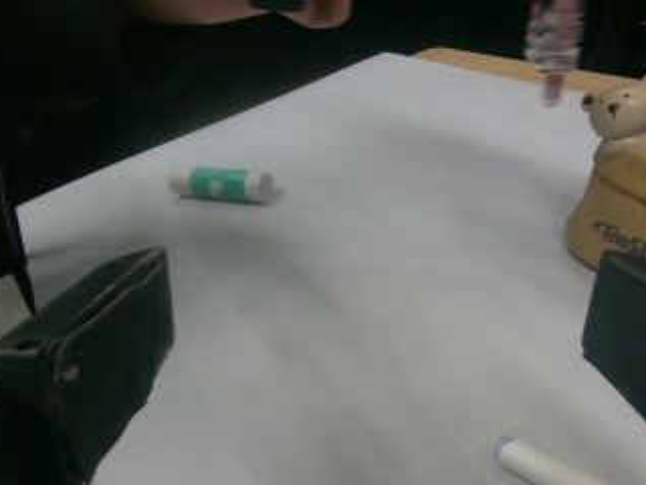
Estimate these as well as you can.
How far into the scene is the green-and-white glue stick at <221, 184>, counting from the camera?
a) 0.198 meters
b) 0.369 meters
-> b)
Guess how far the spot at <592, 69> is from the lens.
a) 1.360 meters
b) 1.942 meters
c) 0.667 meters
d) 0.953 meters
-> a)
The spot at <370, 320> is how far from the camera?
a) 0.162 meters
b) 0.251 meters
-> b)
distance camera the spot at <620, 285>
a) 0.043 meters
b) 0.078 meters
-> b)
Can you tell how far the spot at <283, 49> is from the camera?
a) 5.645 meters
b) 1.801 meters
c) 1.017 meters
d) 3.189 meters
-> c)
